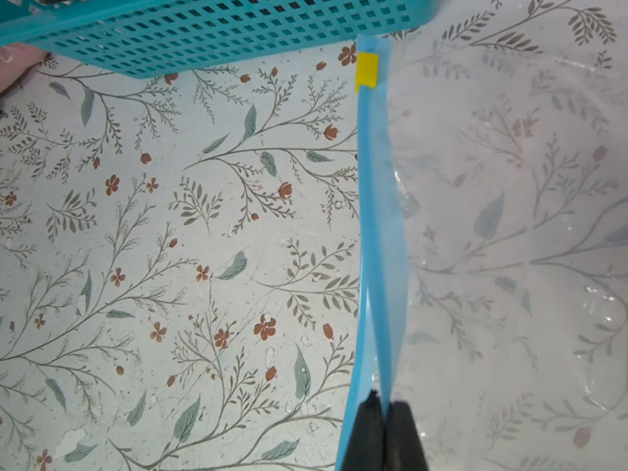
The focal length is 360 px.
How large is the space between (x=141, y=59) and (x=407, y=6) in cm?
22.0

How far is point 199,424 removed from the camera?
284mm

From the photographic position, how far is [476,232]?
8.53 inches

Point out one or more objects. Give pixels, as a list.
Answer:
- yellow slider (366,68)

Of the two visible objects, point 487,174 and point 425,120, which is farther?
point 425,120

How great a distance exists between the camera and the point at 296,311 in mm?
264

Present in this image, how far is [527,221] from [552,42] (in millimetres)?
117

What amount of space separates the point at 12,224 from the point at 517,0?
48.2 cm

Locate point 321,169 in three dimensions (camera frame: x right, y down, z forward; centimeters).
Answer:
(0.8, -4.7, 27.4)

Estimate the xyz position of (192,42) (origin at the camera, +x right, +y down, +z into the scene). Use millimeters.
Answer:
(-88, -137, 291)

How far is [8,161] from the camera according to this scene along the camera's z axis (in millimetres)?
434

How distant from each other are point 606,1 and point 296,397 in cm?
32.1

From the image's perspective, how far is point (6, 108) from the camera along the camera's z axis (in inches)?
17.82

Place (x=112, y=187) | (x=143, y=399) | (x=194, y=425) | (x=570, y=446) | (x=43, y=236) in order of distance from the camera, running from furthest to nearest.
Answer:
(x=43, y=236), (x=112, y=187), (x=143, y=399), (x=194, y=425), (x=570, y=446)

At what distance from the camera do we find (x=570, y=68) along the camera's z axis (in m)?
0.204

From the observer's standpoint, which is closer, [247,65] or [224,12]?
[224,12]

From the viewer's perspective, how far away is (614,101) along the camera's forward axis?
18.9cm

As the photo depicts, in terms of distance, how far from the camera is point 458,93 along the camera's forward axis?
235 mm
